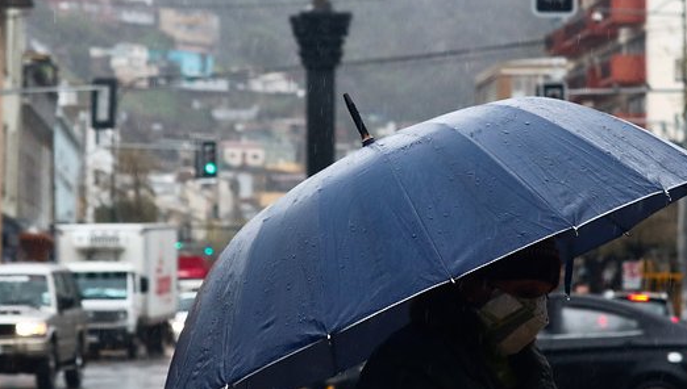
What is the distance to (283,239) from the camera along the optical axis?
488 centimetres

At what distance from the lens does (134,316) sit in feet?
156

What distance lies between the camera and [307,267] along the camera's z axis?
476 centimetres

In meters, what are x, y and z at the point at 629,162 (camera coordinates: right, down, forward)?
(0.69, -0.08, 5.04)

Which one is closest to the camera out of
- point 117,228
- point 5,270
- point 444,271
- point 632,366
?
point 444,271

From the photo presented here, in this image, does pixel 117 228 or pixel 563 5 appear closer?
pixel 563 5

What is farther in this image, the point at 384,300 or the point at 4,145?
the point at 4,145

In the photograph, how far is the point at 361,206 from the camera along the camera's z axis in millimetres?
4791

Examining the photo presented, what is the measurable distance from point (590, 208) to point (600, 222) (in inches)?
39.4

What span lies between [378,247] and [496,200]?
29 centimetres

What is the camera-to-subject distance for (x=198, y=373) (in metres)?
4.84

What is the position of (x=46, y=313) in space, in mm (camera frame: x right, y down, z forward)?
(-4287, 1720, 30525)

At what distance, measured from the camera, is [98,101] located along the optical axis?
45922 mm

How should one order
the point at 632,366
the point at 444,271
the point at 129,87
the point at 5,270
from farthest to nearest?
the point at 129,87 → the point at 5,270 → the point at 632,366 → the point at 444,271

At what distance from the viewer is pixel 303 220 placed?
4.88 m

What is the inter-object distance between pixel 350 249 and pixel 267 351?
0.30 meters

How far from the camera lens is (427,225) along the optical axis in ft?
15.2

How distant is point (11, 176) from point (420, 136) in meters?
66.7

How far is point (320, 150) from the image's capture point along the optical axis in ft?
115

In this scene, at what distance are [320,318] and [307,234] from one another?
0.91 ft

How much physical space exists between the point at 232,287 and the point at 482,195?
0.66 meters

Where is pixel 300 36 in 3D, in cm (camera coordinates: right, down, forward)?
(-71, -264, 3501)

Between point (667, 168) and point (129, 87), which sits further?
point (129, 87)
